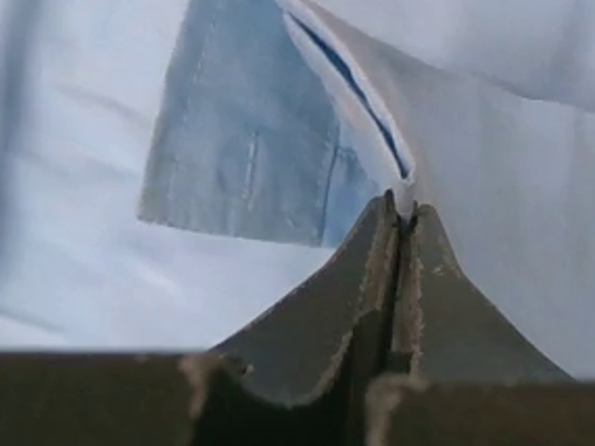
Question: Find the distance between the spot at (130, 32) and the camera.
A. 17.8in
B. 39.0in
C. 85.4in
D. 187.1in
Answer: A

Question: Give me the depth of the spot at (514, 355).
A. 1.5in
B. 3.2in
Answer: B

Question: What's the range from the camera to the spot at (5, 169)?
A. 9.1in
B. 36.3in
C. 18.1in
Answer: C

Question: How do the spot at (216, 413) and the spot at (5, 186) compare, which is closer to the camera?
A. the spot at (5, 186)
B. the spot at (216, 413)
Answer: B

